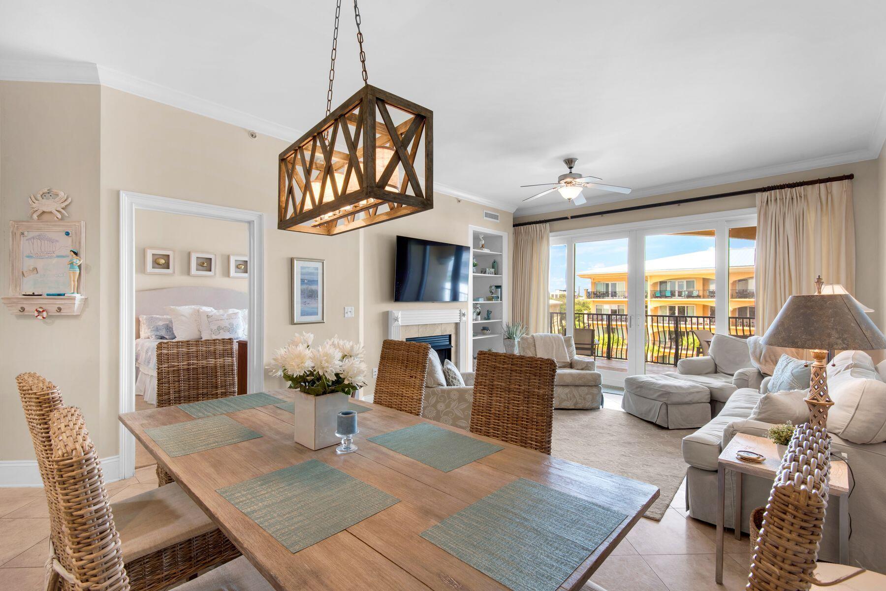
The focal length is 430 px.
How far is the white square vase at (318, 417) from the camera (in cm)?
164.2
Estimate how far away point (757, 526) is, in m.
1.87
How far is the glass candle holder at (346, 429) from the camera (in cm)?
158.1
